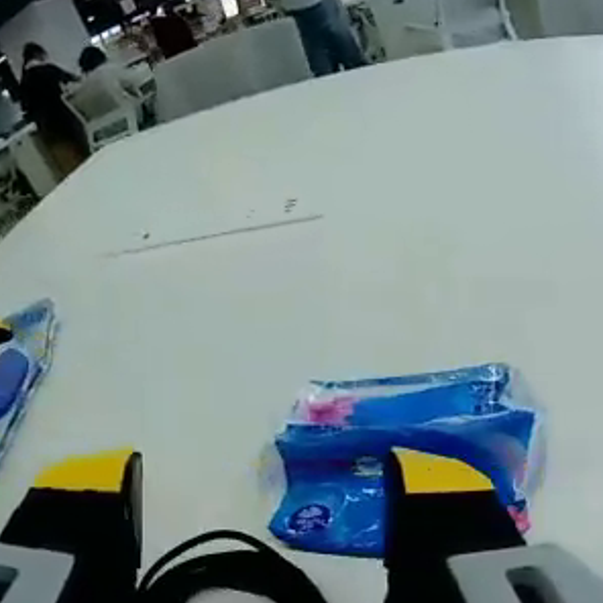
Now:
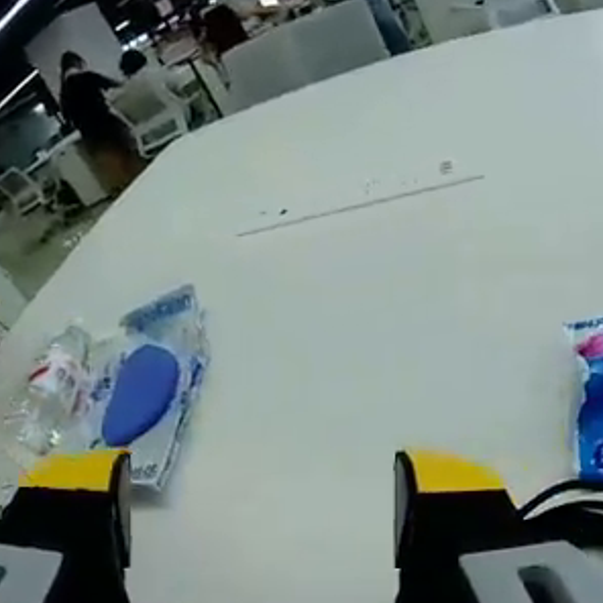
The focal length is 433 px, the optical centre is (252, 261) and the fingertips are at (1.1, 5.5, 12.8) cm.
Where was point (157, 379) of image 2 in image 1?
[11, 378]
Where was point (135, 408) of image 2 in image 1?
out of view
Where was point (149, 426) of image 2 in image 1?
out of view
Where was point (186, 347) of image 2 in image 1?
[36, 353]
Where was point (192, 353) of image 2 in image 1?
[37, 359]
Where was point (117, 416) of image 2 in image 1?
out of view
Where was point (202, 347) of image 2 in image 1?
[47, 355]
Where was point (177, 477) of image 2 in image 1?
[6, 459]
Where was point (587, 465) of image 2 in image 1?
[279, 523]
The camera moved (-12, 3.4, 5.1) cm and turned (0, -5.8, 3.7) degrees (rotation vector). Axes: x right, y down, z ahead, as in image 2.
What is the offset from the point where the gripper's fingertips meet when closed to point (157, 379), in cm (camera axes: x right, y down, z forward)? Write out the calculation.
Match in image 1: (11, 378)
Lens distortion: too large to triangulate
Estimated depth ≈ 36.0 cm
Right of the camera ≈ -8.2 cm
Down from the camera ≈ 10.3 cm
Offset = (right, down, depth) - fingertips = (-8.2, 10.3, 36.0) - (1.1, 5.5, 12.8) = (-9.3, 4.8, 23.2) cm
Between the fingers? no
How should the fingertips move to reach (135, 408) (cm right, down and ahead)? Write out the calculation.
Match in image 1: out of view, so can't triangulate
Estimated depth ≈ 34.4 cm
Right of the camera ≈ -10.0 cm
Down from the camera ≈ 12.5 cm
Offset = (right, down, depth) - fingertips = (-10.0, 12.5, 34.4) - (1.1, 5.5, 12.8) = (-11.1, 7.0, 21.6) cm
Between the fingers? no
